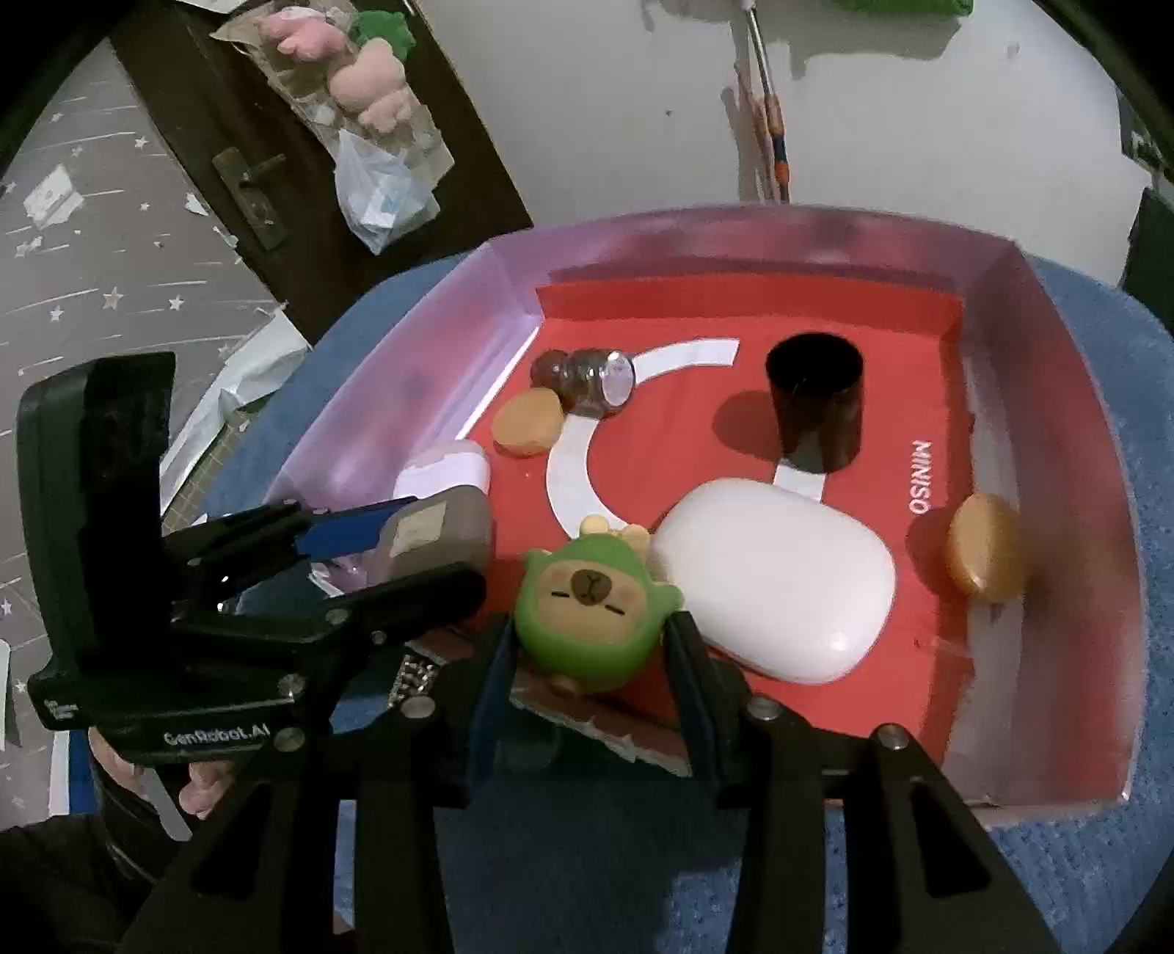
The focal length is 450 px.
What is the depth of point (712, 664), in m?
0.093
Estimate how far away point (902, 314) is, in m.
0.167
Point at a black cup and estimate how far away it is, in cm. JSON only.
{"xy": [813, 372], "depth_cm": 15.1}
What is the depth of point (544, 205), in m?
1.148
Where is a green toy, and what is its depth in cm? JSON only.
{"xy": [588, 614], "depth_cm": 10.8}
